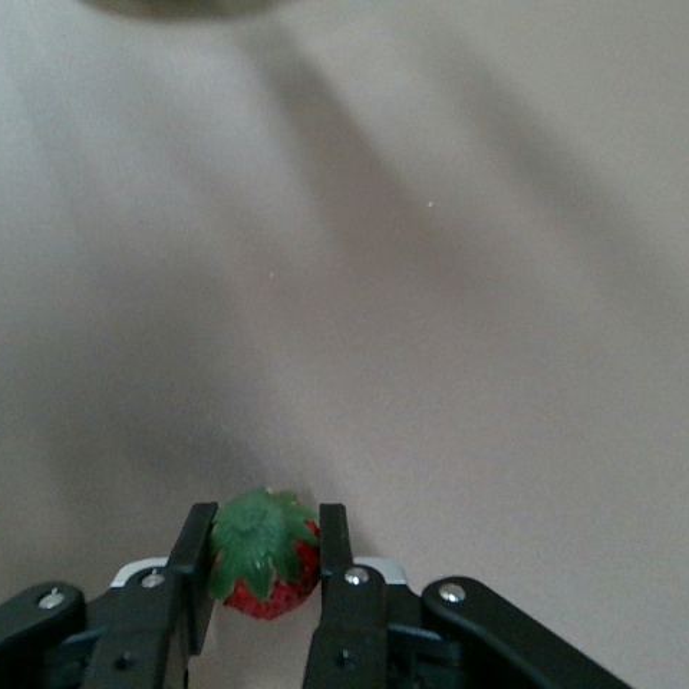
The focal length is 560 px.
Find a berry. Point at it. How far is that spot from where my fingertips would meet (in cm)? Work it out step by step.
Where the fingertips would meet: pixel (269, 549), depth ≈ 16.4 cm
Berry: pixel (264, 567), depth ≈ 12.8 cm
Ahead = object depth - fingertip depth = 12.8 - 16.4 = -3.6 cm
Right of the fingertips ≈ 0.1 cm
Down from the fingertips ≈ -0.9 cm
Straight-line distance = √(ahead² + right² + down²) = √((-3.6)² + 0.1² + (-0.9)²) = 3.7 cm
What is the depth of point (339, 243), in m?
0.223
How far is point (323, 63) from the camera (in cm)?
26.9
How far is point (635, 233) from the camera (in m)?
0.224
